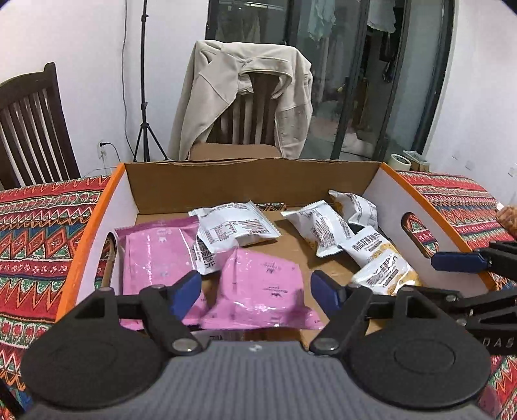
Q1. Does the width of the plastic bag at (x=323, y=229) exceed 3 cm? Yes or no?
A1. Yes

